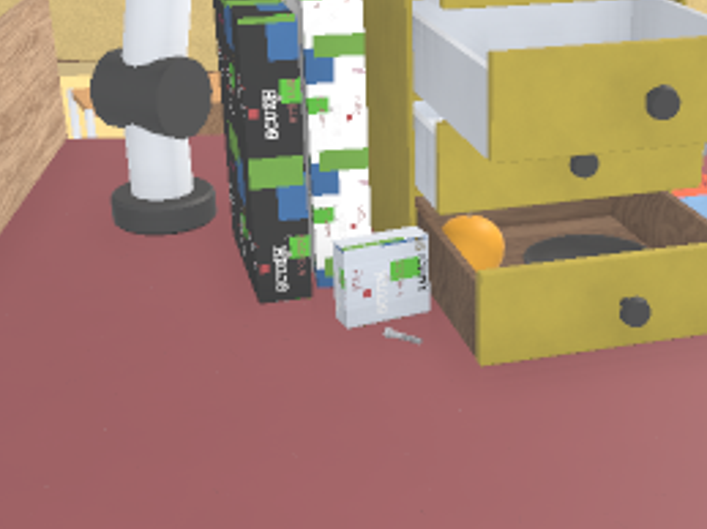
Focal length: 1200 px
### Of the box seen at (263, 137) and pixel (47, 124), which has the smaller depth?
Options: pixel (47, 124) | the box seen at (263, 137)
the box seen at (263, 137)

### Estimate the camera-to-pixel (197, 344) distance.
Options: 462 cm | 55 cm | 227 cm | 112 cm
112 cm

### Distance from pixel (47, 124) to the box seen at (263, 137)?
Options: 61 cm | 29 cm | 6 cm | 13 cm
61 cm

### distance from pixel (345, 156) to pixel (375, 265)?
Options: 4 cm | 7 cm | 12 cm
12 cm

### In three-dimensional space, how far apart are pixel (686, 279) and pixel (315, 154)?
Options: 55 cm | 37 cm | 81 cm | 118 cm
37 cm

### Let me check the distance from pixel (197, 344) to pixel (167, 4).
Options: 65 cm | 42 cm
42 cm

